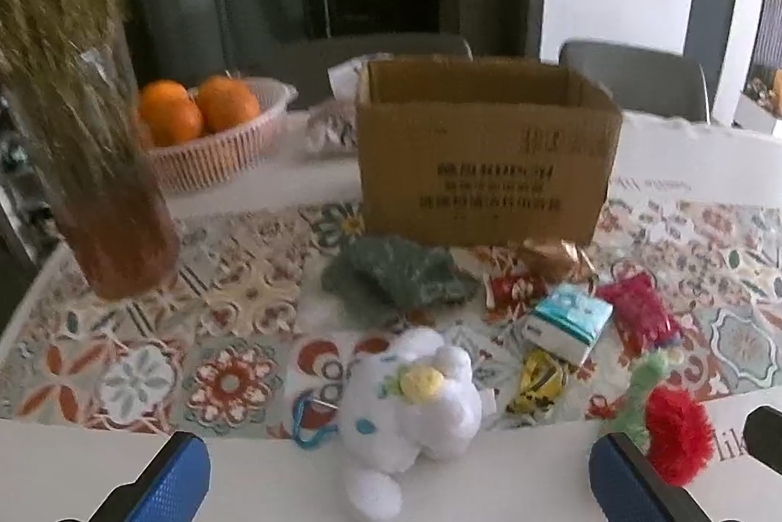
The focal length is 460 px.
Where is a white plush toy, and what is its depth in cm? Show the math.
Location: (410, 399)
Endpoints: (343, 471), (467, 353)
Apparent span = √((467 - 343)² + (471 - 353)²) = 171 px
Real span ≈ 10.6 cm
Depth = focal length · real span / apparent span = 460 · 10.6 / 171 = 28.5 cm
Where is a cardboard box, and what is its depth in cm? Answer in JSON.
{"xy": [473, 152], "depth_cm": 37.4}
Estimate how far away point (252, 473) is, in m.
0.295
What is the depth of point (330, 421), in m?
0.324
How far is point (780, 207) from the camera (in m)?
0.523
